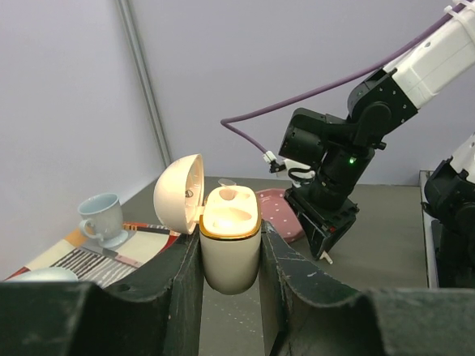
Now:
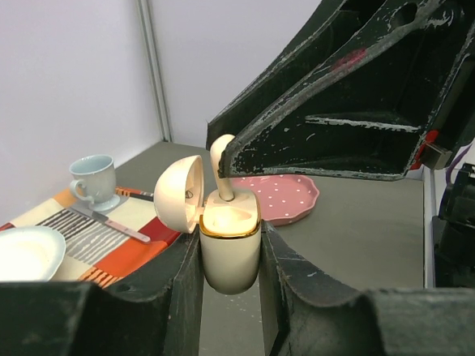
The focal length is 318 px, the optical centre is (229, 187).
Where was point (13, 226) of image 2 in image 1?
[28, 270]
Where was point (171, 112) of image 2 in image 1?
[171, 145]
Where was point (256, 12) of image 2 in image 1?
[241, 45]
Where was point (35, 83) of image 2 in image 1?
[41, 132]
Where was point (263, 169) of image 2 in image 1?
moved
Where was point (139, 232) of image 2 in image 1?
hidden
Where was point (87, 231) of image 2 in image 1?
[99, 268]
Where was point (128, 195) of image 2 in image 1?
[135, 229]
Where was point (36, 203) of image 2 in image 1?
[49, 245]
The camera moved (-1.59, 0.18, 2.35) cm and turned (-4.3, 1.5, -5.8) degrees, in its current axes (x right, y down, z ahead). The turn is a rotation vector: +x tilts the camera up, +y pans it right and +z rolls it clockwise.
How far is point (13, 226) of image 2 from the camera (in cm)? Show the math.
Match in image 1: (28, 270)
Lens distortion: small
With the camera's turn undone = (28, 270) rotated by (4.3, -1.5, 5.8) degrees = (13, 225)
Disparity in y = 225 - 226 = -1 px, too small to triangulate
Depth by eye: about 59.5 cm
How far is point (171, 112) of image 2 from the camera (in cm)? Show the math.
Match in image 1: (171, 145)
Lens distortion: small
With the camera's turn undone = (171, 145) rotated by (4.3, -1.5, 5.8) degrees = (167, 114)
Disparity in x = 167 - 171 = -4 px, too small to triangulate
Depth by eye: about 97.7 cm
